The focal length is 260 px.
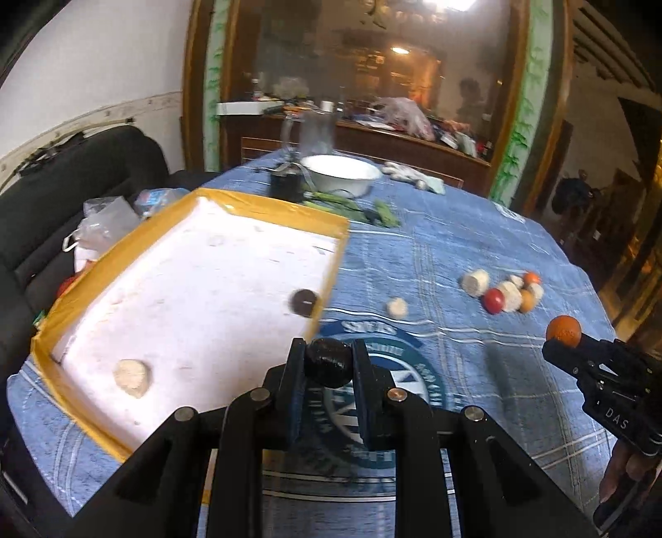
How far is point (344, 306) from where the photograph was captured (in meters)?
0.255

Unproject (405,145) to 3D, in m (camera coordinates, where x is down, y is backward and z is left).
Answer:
(-0.514, -0.845, -0.291)

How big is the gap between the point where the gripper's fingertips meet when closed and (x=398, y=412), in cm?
6.7

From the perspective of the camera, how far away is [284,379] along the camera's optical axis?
8.4 cm

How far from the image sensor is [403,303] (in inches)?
9.98

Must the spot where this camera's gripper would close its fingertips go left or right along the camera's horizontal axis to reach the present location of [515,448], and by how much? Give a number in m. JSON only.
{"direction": "right", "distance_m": 0.051}

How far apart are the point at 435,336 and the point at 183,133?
4.716 feet

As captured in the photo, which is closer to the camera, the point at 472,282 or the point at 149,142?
the point at 472,282

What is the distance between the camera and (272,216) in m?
0.335

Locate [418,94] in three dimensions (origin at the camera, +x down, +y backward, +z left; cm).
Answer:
(-79.6, -83.1, -38.6)

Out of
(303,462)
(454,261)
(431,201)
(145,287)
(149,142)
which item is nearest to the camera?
(303,462)

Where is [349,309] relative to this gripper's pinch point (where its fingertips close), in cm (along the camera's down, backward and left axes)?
(-0.6, -12.4, -2.1)

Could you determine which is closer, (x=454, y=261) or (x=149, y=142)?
(x=454, y=261)

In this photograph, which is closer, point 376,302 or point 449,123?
point 376,302

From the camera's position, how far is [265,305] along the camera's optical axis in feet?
0.788

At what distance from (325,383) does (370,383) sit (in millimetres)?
31

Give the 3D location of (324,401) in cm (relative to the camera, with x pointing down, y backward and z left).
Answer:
(9.1, -17.6, 0.3)

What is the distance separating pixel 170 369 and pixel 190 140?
4.461ft

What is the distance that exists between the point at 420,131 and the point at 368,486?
1.043m

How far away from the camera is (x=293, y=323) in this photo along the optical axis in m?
0.229

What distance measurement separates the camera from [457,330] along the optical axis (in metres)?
0.249

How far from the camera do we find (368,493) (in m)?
0.125

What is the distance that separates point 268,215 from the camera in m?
0.336

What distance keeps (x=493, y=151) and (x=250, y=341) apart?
111.6 centimetres

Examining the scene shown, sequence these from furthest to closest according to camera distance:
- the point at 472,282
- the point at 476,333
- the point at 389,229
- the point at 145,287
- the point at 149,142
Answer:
the point at 149,142
the point at 389,229
the point at 472,282
the point at 476,333
the point at 145,287

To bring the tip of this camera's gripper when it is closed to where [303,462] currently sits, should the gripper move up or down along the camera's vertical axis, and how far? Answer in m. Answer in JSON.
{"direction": "down", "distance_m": 0.087}

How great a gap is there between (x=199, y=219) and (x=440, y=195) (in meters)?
0.537
